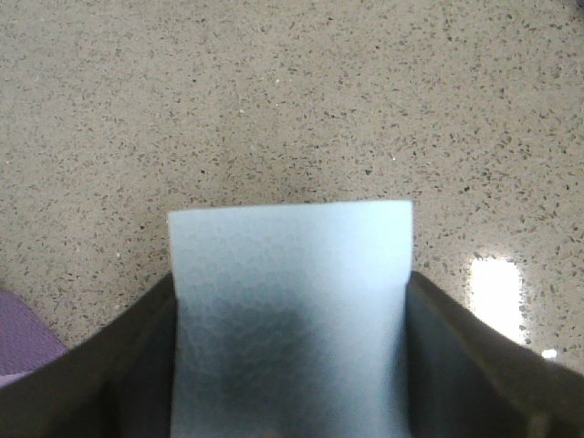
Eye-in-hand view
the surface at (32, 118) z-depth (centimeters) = 28.5
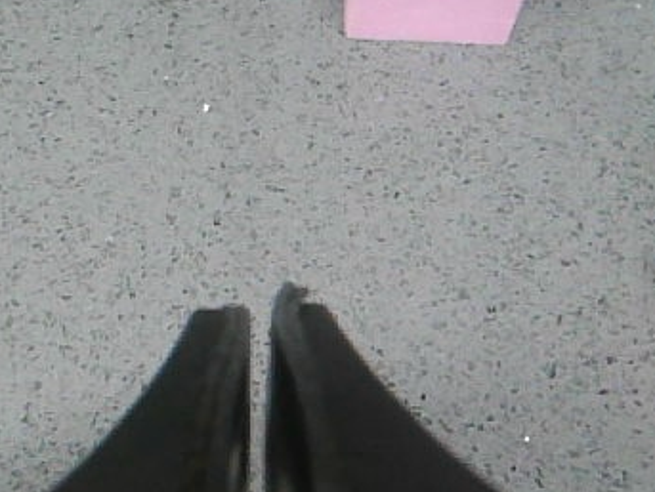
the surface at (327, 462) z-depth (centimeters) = 8.2
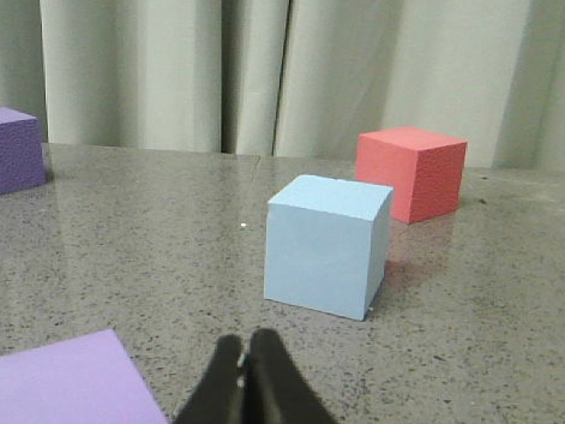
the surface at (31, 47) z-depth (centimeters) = 65.9
